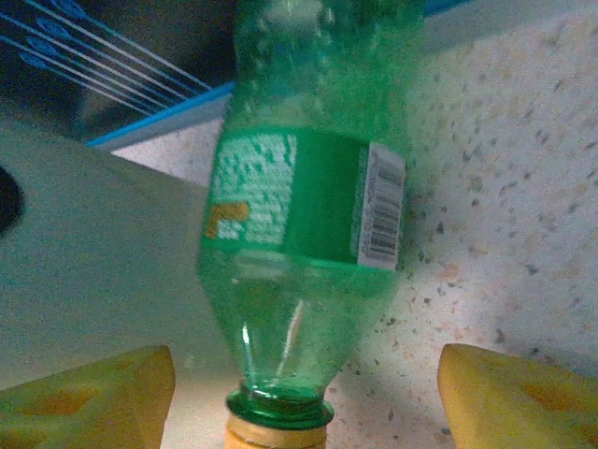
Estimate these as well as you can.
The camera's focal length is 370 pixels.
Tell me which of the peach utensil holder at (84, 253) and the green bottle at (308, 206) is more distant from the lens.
peach utensil holder

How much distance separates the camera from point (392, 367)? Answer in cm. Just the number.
11.9

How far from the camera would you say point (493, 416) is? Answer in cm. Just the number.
6.9

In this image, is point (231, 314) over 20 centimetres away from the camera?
No.

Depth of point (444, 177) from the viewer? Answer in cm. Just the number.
11.9

